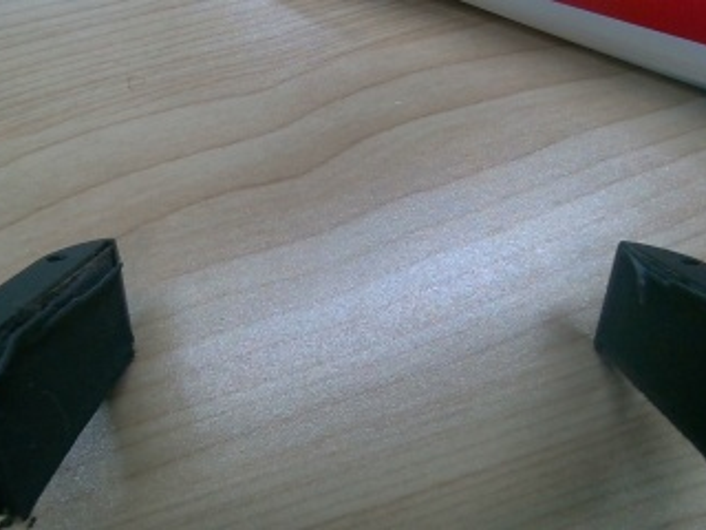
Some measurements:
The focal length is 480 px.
- How far do you reckon the spot at pixel (512,179) is from the toothpaste tube located at (682,38)? Measure in inches. Reply in plain English.
- Roughly 2.1 inches.
- Quick one: depth of the spot at pixel (151,263)? Measure in inches. Reply in plain English.
- About 4.0 inches.
- So how far away from us is the toothpaste tube located at (682,38) in this picture? Measure in inches. Reply in plain English.
- About 4.6 inches.
- Would you say the spot at pixel (60,418) lies more than 4 inches from where the camera is? Yes or no?
- no
- Of the two, the spot at pixel (627,480) and the spot at pixel (512,179), which one is farther back? Reply in plain English.
- The spot at pixel (512,179), by depth.
- Looking at this photo, what's the depth of the spot at pixel (446,257)? Measure in inches. Reply in plain English.
- I'd estimate 4.2 inches.
